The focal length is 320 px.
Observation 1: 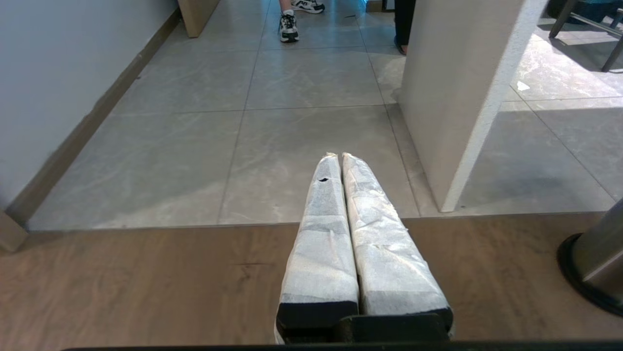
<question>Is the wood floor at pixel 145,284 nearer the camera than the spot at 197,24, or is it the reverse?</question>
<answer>The wood floor at pixel 145,284 is in front.</answer>
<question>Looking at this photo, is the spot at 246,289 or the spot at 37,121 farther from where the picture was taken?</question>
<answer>It would be the spot at 37,121.</answer>
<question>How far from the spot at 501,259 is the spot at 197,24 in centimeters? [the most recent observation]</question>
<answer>It's about 201.2 centimeters.</answer>
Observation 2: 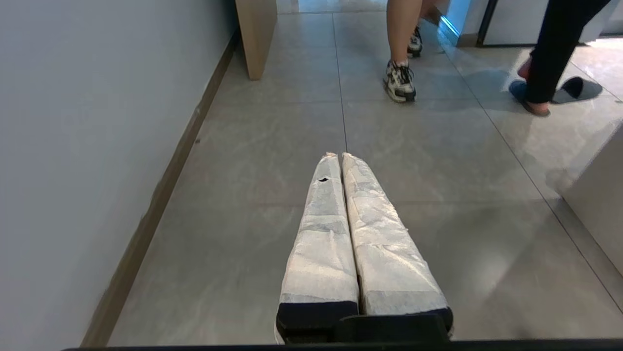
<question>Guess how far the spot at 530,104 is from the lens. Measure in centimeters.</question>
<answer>That's 134.2 centimeters.</answer>
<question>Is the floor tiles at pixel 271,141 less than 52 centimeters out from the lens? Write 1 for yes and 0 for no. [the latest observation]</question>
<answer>0</answer>
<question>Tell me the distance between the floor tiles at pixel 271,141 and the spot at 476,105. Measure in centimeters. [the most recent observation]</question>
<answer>I get 91.0 centimeters.</answer>
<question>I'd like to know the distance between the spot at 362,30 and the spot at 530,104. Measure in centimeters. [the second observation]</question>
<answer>113.1 centimeters</answer>
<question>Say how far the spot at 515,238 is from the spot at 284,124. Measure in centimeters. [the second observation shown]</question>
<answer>It comes to 90.7 centimeters.</answer>
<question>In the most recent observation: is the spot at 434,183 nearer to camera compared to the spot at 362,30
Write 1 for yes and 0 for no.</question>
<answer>1</answer>
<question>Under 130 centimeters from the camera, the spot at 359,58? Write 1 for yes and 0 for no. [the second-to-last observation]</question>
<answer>0</answer>
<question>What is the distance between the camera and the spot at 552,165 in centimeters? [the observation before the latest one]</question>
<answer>The depth is 109.7 centimeters.</answer>
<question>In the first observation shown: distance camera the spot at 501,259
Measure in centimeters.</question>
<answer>Roughly 84.5 centimeters from the viewpoint.</answer>
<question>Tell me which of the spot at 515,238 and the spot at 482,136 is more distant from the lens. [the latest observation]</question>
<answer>My answer is the spot at 482,136.</answer>
